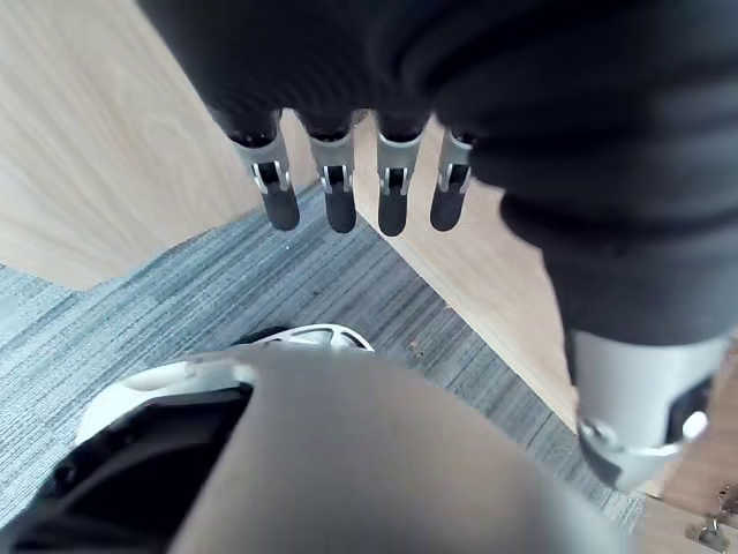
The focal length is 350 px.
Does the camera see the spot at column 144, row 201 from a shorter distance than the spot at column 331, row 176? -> no
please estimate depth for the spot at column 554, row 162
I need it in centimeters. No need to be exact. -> 5 cm
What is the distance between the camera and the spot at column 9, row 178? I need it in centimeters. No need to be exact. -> 29 cm
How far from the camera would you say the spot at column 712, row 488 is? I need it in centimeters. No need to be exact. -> 55 cm
